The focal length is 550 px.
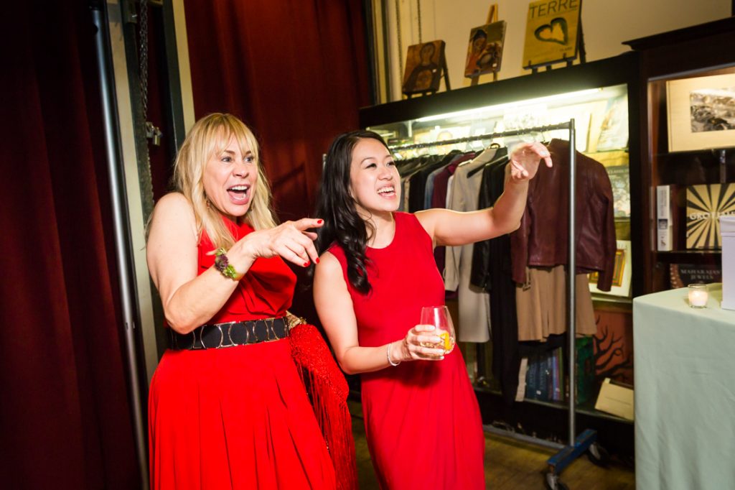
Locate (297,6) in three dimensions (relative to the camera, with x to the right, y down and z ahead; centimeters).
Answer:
(-46, -158, 361)

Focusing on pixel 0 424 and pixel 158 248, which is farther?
pixel 0 424

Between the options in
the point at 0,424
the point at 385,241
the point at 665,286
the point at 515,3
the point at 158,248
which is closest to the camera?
the point at 158,248

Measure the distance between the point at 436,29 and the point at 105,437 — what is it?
348 cm

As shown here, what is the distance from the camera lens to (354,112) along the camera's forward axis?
13.4 feet

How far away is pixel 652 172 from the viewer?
106 inches

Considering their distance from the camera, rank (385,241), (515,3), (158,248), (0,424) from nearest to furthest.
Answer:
(158,248)
(385,241)
(0,424)
(515,3)

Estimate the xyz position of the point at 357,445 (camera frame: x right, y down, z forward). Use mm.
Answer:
(-62, 1200, 3271)

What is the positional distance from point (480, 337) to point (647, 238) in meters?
0.99

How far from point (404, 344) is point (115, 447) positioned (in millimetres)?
1704

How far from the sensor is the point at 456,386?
166 cm

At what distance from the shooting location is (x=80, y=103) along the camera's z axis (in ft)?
7.41

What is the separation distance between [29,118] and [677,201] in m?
2.92

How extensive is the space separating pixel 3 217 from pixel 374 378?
1519 mm

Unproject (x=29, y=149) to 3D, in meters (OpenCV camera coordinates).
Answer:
(-1.29, -0.36, 2.08)

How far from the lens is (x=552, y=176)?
280cm

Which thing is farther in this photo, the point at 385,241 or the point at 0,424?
the point at 0,424

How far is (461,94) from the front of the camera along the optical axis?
3275 mm

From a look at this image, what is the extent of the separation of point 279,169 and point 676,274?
2336 mm

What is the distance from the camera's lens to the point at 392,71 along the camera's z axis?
4.23 m

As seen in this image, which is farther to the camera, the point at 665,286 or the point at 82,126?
the point at 665,286

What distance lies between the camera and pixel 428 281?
5.52ft

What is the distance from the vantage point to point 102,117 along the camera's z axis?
1681 mm
